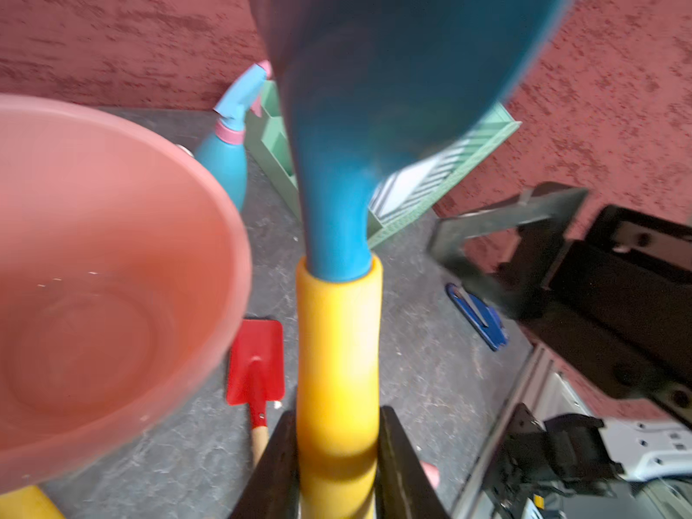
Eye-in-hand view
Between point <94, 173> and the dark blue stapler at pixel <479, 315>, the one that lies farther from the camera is the dark blue stapler at pixel <479, 315>.
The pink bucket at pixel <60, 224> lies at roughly 10 inches from the camera.
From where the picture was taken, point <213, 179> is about 9 inches away.
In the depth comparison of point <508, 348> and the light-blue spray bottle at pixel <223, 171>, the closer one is the light-blue spray bottle at pixel <223, 171>.
